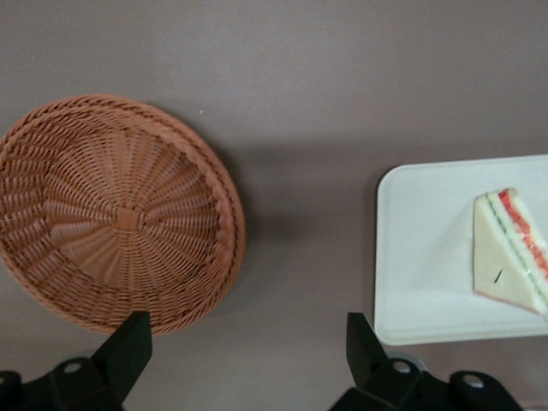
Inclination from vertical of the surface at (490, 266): 6 deg
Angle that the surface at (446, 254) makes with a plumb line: 90 deg
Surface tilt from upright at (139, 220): 89 deg
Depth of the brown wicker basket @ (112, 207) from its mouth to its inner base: 1.8 inches
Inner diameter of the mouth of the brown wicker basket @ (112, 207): 10.6 inches
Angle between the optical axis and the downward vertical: 17 deg
